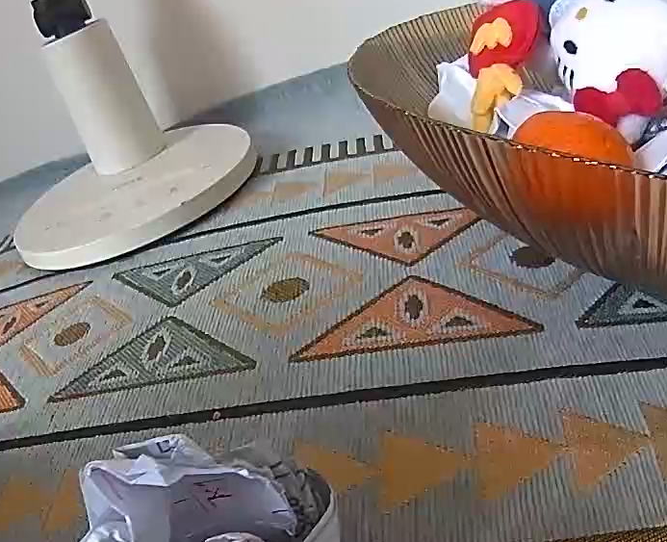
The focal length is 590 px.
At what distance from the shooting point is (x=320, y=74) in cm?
42.0

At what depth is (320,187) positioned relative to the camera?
31.6cm

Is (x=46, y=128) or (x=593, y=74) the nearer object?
(x=593, y=74)

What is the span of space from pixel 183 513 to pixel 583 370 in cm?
13.1

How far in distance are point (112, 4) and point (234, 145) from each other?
0.159 metres

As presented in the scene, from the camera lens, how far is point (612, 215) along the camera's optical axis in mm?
140

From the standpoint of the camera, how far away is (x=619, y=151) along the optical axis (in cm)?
14.9

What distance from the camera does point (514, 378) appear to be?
176mm

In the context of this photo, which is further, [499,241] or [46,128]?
[46,128]

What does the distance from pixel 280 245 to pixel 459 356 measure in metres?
0.111

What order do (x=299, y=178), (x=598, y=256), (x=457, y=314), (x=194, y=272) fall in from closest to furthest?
1. (x=598, y=256)
2. (x=457, y=314)
3. (x=194, y=272)
4. (x=299, y=178)

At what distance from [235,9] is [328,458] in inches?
13.42

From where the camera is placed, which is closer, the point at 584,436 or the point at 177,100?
the point at 584,436

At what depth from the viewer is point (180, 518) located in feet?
0.333

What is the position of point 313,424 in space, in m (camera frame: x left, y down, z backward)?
(0.006, 0.046, -0.176)

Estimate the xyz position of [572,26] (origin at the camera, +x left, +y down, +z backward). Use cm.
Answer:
(-8.5, -9.1, -18.6)

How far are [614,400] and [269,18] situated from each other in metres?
0.342

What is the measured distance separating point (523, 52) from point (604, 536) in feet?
0.534

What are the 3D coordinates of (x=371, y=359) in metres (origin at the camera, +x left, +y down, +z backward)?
(-0.013, 0.029, -0.195)

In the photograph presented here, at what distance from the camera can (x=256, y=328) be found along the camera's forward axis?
8.75 inches

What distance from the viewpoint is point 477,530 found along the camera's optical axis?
135 millimetres

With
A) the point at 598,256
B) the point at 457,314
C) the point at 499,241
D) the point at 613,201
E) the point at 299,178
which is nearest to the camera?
the point at 613,201

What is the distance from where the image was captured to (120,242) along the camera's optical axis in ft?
0.952
